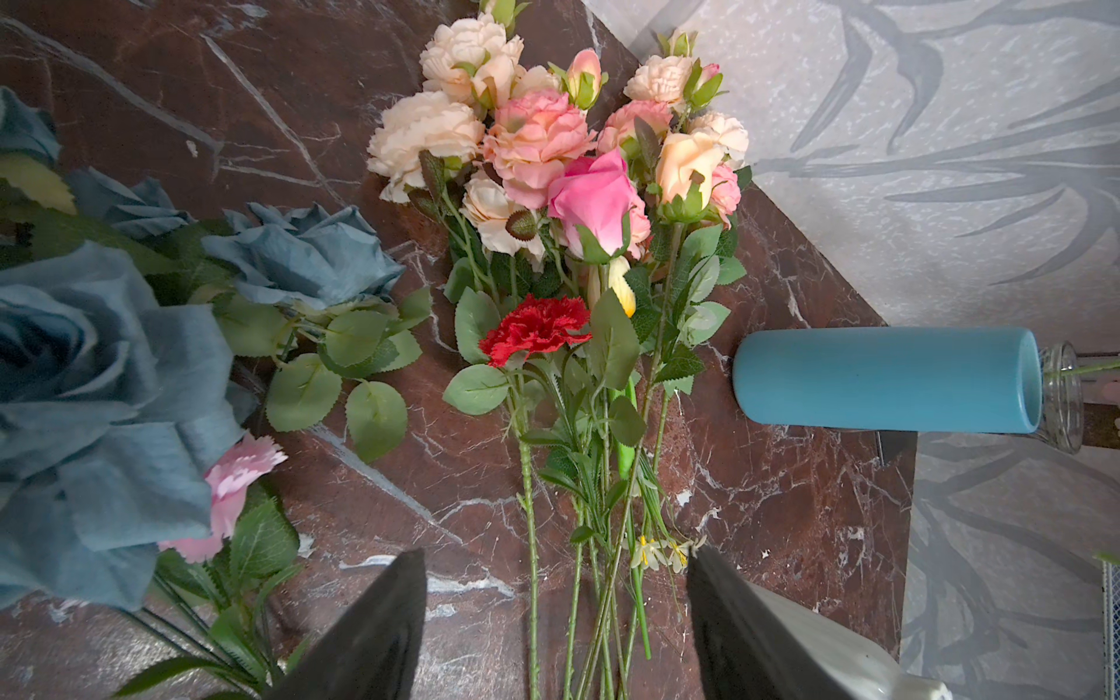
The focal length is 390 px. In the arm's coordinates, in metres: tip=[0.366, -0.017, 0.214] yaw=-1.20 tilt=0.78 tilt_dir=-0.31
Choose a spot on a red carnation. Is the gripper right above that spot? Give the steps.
Red carnation: pixel (542, 324)
Where the gripper would land: (402, 457)
Gap right in the picture ≈ 0.059 m
Gap up in the picture ≈ 0.077 m
Picture right, in the arm's axes = (cos(yaw), sin(yaw)) = (cos(-1.20), sin(-1.20)) = (0.362, -0.932)
Picture up, in the arm's axes = (-sin(yaw), cos(yaw)) = (0.932, 0.362)
Move = gap right × picture right + gap up × picture up = 0.059 × (0.362, -0.932) + 0.077 × (0.932, 0.362) = (0.093, -0.027) m
Goal = tip + move = (0.366, -0.017) + (0.093, -0.027) = (0.459, -0.044) m
Distance to move = √(0.093² + (-0.027)²) = 0.097 m
Lined up (within 0.02 m)? 0.097 ≥ 0.02, so no
